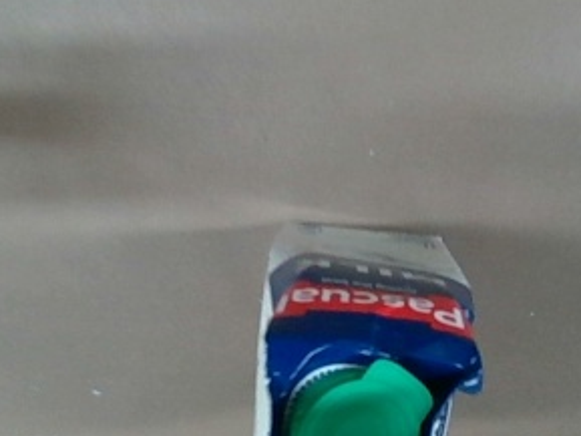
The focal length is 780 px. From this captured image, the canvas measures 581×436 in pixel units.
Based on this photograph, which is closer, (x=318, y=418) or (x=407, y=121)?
(x=318, y=418)

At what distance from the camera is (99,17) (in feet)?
1.183

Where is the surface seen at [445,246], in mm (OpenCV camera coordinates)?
(74, 13, 367)

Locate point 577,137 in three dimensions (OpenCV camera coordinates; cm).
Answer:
(13.5, -3.8, 35.5)

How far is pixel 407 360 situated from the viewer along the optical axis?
0.185m

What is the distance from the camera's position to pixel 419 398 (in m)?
0.179

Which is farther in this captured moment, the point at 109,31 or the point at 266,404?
the point at 109,31

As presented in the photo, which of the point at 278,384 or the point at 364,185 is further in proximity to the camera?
the point at 364,185

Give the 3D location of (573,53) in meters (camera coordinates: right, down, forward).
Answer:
(0.131, -0.076, 0.350)

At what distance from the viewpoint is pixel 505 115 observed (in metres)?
0.356

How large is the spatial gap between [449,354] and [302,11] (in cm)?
21.2

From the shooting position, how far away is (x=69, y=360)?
38.7 cm

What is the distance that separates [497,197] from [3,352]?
9.81 inches

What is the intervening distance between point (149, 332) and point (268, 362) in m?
0.205

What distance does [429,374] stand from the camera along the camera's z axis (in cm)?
18.7

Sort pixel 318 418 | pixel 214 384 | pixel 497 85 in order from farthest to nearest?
pixel 214 384 → pixel 497 85 → pixel 318 418

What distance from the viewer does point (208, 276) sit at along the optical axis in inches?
14.81

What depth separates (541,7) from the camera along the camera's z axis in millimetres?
347

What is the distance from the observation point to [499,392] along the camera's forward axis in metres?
0.376

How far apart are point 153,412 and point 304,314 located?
21.5 cm

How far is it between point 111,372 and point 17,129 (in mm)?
124

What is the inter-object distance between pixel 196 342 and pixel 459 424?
13.5 centimetres

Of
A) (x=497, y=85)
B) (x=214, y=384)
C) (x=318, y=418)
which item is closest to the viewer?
(x=318, y=418)
